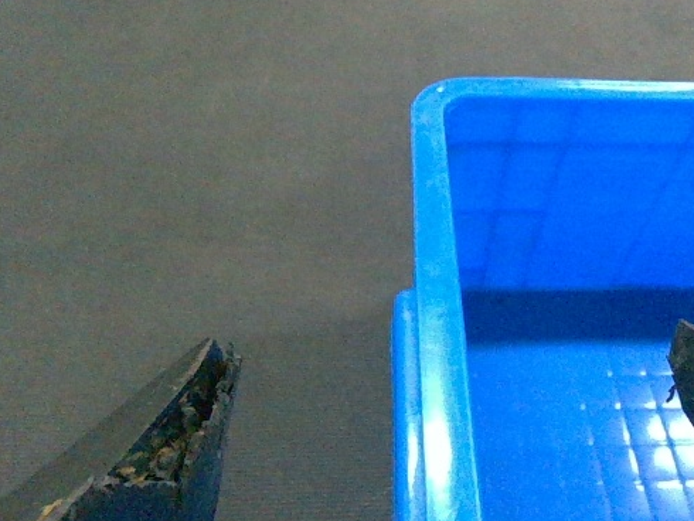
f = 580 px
Measured along the approach axis, the fingertips are short of the blue crate by 22 centimetres.
The side of the gripper that the blue crate is on is the right.
